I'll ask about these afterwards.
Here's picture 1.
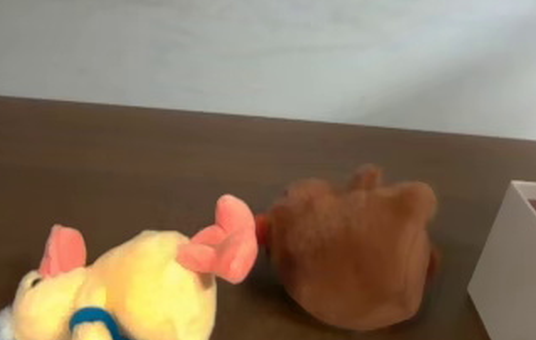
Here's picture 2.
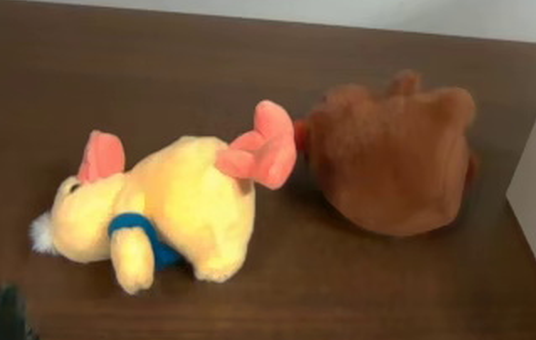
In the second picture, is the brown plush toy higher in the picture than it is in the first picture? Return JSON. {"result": "yes"}
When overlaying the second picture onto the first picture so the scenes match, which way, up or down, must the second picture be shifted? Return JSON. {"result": "down"}
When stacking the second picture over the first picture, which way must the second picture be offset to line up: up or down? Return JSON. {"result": "down"}
